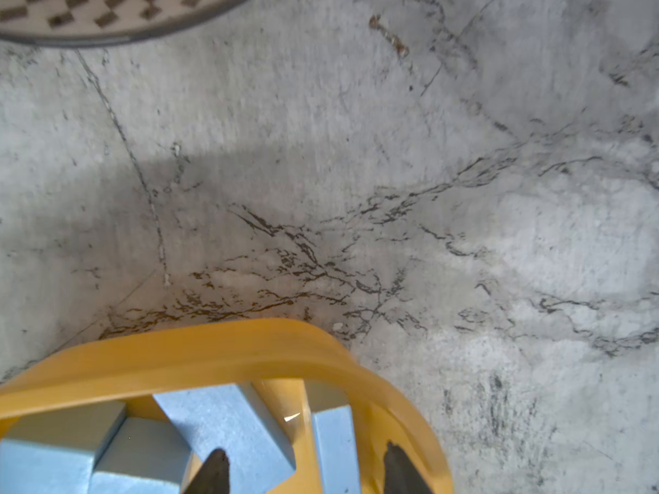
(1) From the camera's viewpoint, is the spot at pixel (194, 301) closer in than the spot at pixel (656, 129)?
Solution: yes
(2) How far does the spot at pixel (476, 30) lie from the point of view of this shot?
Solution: The spot at pixel (476, 30) lies at roughly 15.2 centimetres from the camera.
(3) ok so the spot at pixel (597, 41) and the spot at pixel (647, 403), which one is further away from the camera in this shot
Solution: Looking at the spot at pixel (597, 41) and the spot at pixel (647, 403), the one further back is the spot at pixel (647, 403).
